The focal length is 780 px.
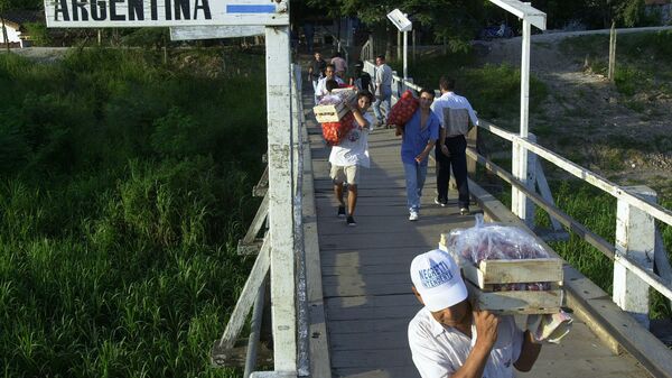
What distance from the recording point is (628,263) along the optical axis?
18.2 feet

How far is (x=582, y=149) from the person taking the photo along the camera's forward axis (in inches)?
1041

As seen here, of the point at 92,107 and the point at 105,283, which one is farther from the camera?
the point at 92,107

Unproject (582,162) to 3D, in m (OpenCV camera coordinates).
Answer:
(8.25, -0.90, 25.95)

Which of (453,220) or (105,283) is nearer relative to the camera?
(453,220)

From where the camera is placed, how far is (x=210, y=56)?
92.9 ft

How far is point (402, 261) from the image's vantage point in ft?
24.4

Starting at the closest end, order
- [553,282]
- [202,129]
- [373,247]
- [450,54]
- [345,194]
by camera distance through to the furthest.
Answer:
[553,282] < [373,247] < [345,194] < [202,129] < [450,54]

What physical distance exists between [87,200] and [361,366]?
1061 centimetres

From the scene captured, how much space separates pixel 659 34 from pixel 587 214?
88.5ft

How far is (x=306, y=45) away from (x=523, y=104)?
33.4 m

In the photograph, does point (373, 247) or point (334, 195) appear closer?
point (373, 247)

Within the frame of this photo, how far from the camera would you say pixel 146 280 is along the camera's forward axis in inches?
433

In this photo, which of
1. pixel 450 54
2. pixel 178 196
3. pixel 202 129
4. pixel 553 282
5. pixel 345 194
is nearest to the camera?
pixel 553 282

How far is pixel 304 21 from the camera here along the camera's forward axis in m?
42.0

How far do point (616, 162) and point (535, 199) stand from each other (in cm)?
1978

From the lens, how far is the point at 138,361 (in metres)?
8.92

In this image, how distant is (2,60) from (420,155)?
19391mm

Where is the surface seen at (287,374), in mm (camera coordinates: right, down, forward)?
(-267, 1014, 4262)

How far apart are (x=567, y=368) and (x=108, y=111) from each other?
1627 centimetres

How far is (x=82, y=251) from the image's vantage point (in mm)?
11883

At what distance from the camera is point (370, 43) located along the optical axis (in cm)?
3325

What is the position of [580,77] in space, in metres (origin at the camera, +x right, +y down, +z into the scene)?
(10.20, -4.62, 32.38)
